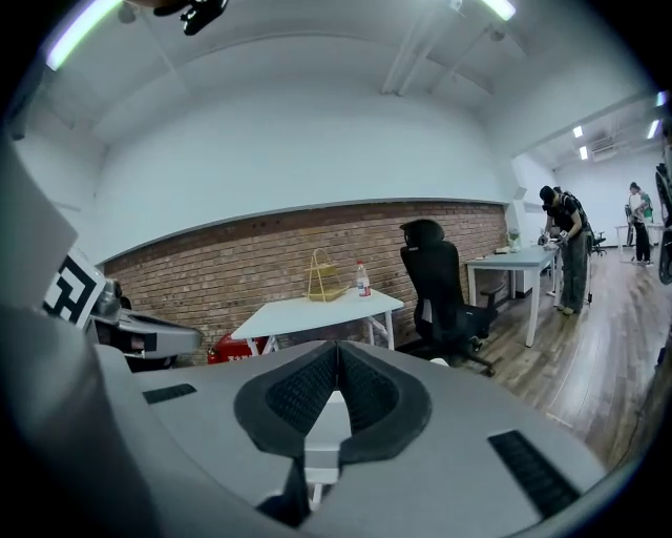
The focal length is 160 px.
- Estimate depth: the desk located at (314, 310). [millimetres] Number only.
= 833
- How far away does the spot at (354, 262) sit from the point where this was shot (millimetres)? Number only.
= 1272
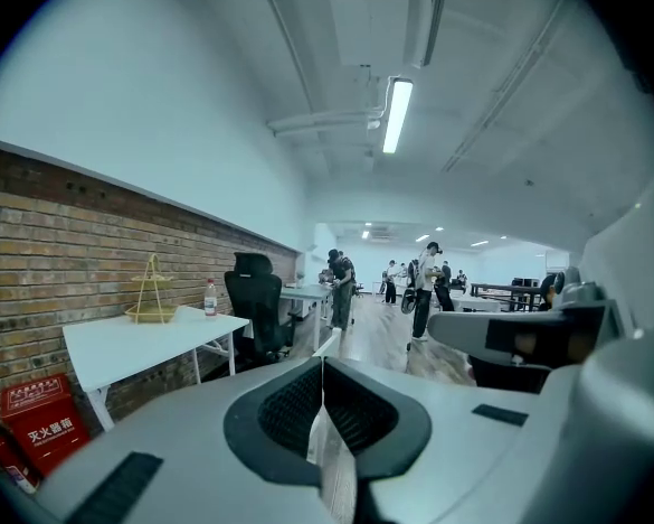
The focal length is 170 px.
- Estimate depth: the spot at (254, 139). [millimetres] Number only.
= 1467
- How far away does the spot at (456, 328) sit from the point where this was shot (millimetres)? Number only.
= 96
